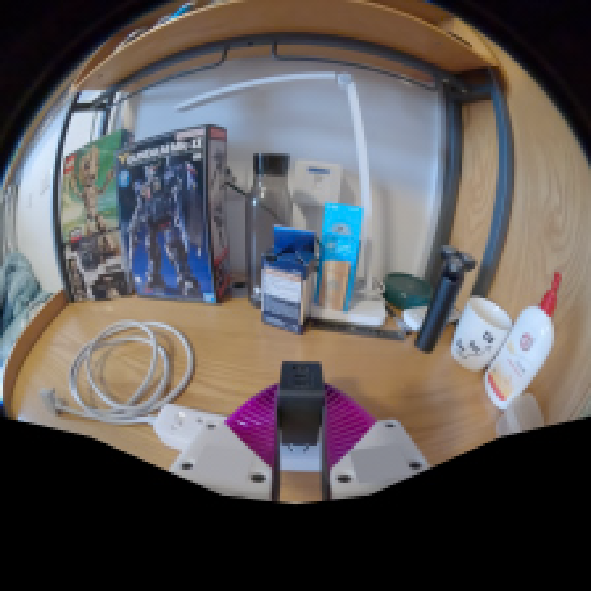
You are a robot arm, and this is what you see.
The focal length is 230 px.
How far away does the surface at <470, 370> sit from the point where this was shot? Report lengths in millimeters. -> approx. 270 millimeters
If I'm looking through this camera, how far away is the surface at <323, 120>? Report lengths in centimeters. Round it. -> approx. 37 centimeters
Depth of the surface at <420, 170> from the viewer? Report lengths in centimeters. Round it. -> approx. 41 centimeters
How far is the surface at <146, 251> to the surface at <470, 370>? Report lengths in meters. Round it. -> approx. 0.58 meters
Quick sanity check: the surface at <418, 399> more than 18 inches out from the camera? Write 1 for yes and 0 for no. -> 0
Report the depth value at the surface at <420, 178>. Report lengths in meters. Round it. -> approx. 0.42 meters
